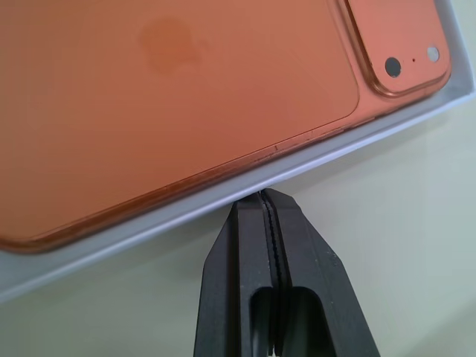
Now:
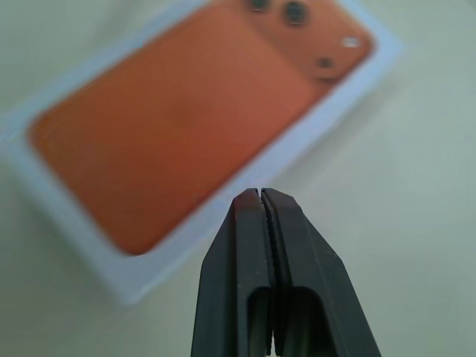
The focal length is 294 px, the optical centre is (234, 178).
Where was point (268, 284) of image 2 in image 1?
on the gripper
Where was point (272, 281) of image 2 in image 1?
on the gripper
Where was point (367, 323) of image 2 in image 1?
on the gripper
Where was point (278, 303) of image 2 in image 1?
on the gripper
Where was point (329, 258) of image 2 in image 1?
on the gripper
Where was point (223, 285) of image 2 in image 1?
on the gripper
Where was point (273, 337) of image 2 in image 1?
on the gripper
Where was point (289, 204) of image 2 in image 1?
on the gripper
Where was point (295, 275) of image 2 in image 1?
on the gripper
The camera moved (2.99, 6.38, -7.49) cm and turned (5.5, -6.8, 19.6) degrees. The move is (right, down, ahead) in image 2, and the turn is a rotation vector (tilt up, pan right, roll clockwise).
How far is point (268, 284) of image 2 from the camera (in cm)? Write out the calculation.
Same point in image 1: it moves with the camera, so can't triangulate
Depth by eye: about 5.8 cm
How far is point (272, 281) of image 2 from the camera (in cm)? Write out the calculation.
Same point in image 1: it moves with the camera, so can't triangulate
Depth by eye: about 6.1 cm
